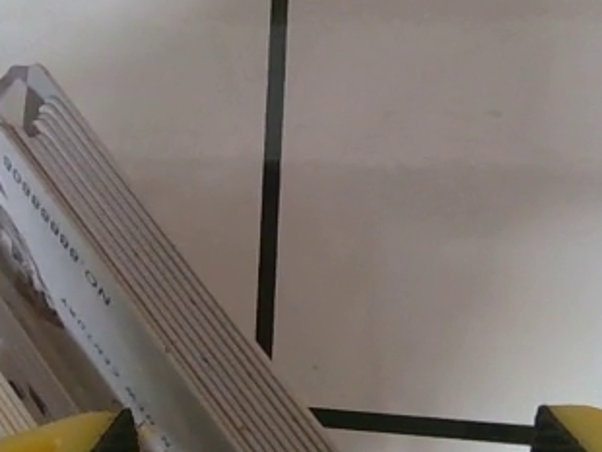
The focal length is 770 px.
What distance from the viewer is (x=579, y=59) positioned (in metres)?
0.156

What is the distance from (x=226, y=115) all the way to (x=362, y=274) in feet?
0.152

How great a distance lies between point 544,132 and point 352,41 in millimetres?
45

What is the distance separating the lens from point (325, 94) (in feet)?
0.545

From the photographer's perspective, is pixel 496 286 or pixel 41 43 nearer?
pixel 496 286

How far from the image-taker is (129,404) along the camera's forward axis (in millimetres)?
102

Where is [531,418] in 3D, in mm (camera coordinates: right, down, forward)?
(47, 39, 158)

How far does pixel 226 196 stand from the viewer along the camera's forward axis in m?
0.170

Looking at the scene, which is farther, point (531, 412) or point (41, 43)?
point (41, 43)

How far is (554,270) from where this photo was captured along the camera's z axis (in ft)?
0.515

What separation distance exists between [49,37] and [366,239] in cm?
8.8

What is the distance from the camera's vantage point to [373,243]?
16.4cm

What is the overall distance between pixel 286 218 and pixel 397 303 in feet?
0.098

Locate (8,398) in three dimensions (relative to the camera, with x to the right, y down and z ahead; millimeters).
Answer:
(-41, 24, 112)

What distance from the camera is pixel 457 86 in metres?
0.161

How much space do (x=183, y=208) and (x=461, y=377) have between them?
2.76 inches

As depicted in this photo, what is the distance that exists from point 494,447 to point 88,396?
0.089m

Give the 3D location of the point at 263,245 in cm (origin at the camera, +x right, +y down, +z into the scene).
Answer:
(-0.8, 0.4, 16.9)

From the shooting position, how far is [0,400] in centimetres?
11.2

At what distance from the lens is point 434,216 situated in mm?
162
